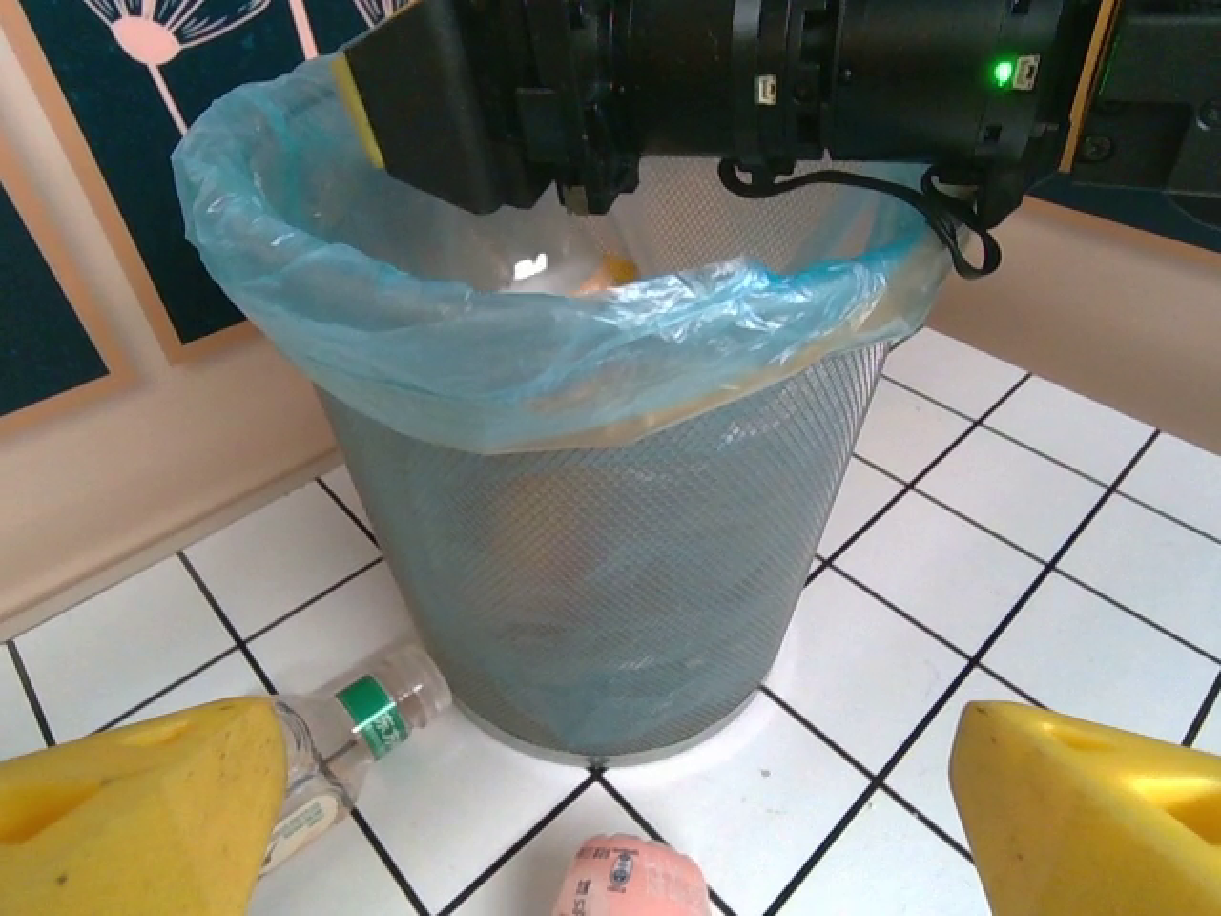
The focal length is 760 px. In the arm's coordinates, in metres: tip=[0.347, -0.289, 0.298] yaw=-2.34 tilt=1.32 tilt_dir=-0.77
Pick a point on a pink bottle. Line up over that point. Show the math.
Pink bottle: at (630, 882)
Where the gripper would land: below the image
Gap right in the image ≈ 0.006 m
Gap up in the image ≈ 0.063 m
Image right, in the arm's axes = (cos(yaw), sin(yaw)) = (cos(-2.34), sin(-2.34)) = (-0.696, -0.718)
Image up, in the arm's axes = (-sin(yaw), cos(yaw)) = (0.718, -0.696)
Move = gap right × image right + gap up × image up = 0.006 × (-0.696, -0.718) + 0.063 × (0.718, -0.696) = (0.041, -0.048) m
New position = tip + move = (0.347, -0.289) + (0.041, -0.048) = (0.388, -0.337) m
Distance to move = √(0.041² + (-0.048)²) = 0.063 m
Lined up before moving (within 0.02 m)? 0.063 ≥ 0.02, so no
